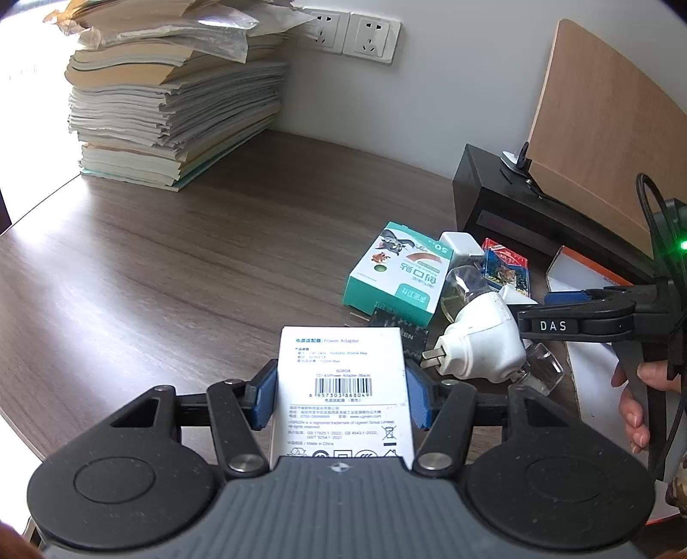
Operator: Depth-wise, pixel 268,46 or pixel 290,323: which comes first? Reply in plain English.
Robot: I'd say pixel 290,323.
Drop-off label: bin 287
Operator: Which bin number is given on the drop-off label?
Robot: The drop-off label gives bin 287.
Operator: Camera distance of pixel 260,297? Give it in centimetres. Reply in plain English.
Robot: It's 25.0 centimetres away.
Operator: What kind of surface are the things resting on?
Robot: They are on a brown table with a wood-grain look.
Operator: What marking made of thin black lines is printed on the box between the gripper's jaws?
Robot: A barcode is printed on it.
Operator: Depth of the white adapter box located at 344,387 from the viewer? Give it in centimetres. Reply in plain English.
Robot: 13.1 centimetres from the camera.
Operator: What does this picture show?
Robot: A black gripper with blue pads is at a white power adapter box, with a teal box, a white plug, other small items, a stack of papers and a second hand-held gripper nearby.
